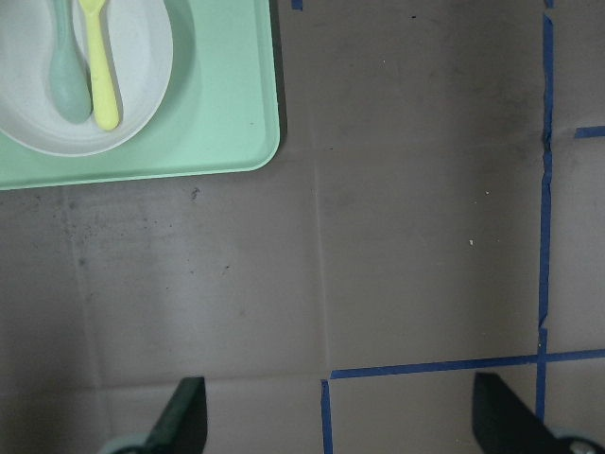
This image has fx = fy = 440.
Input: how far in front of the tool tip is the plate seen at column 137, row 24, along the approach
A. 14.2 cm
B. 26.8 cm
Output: B.
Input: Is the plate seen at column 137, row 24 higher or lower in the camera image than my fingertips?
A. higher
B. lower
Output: A.
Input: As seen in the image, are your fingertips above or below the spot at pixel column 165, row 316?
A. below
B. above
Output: A.
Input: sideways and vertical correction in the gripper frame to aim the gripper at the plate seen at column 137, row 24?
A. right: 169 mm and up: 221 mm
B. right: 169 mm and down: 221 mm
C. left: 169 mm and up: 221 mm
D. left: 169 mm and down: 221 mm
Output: C.
